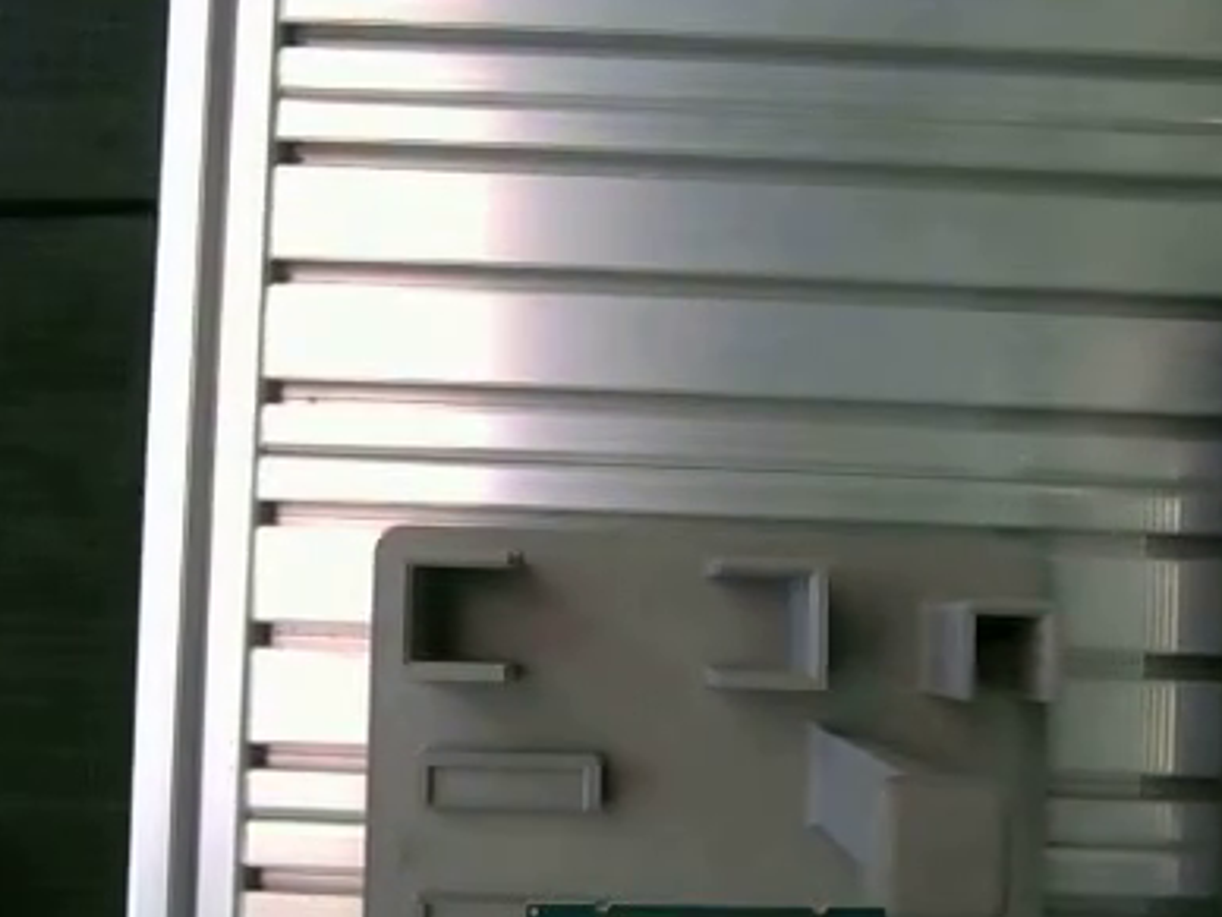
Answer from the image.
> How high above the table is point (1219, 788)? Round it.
It's 0 cm up.
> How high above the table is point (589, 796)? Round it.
Its height is 2 cm.
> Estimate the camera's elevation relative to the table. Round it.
The camera is at 41 cm.
